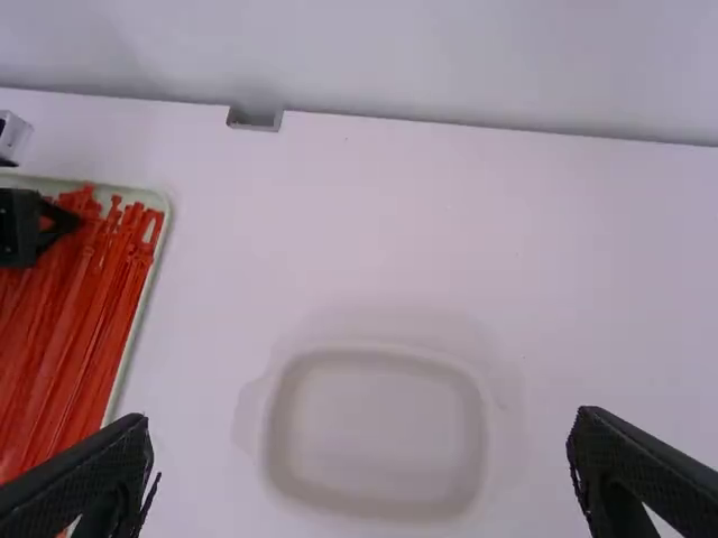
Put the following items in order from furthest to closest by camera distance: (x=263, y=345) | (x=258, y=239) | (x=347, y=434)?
(x=258, y=239), (x=263, y=345), (x=347, y=434)

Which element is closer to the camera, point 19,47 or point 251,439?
point 251,439

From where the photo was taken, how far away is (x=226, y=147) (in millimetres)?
507

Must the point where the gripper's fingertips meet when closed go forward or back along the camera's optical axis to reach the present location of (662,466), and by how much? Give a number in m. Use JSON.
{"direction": "back", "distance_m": 0.028}

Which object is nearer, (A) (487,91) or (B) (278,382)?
(B) (278,382)

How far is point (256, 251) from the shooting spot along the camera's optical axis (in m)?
0.462

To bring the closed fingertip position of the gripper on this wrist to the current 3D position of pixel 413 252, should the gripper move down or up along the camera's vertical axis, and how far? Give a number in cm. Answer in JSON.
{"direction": "up", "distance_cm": 5.7}

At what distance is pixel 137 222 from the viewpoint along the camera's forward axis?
0.466 m

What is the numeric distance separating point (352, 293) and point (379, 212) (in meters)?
0.095

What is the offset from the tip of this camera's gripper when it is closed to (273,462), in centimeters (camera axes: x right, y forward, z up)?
(-7.9, 29.7, -13.4)

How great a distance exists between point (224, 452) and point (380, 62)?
416 millimetres

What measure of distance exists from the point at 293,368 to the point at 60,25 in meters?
0.445

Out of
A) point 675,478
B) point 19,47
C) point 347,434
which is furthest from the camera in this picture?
point 19,47

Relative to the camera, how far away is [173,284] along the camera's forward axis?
0.451 metres

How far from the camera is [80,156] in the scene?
507 mm

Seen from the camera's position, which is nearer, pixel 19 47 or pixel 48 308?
pixel 48 308

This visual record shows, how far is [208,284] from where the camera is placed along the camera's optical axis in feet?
1.479

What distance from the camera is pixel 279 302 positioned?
44.3 centimetres

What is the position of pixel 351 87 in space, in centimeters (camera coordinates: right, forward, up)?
(-1.0, 50.1, 21.3)

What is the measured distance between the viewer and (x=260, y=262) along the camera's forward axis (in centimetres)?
45.7

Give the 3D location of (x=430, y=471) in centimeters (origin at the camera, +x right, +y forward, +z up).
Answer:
(6.1, 38.4, -17.3)

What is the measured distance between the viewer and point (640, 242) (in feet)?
1.502

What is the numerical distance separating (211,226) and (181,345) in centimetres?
12.9

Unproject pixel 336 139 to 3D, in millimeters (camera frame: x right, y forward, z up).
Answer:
(-28, 507, 155)

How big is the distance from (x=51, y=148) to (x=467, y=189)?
0.485 metres

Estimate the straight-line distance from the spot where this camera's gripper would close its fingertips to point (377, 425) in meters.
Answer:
0.322

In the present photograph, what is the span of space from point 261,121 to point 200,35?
11.2cm
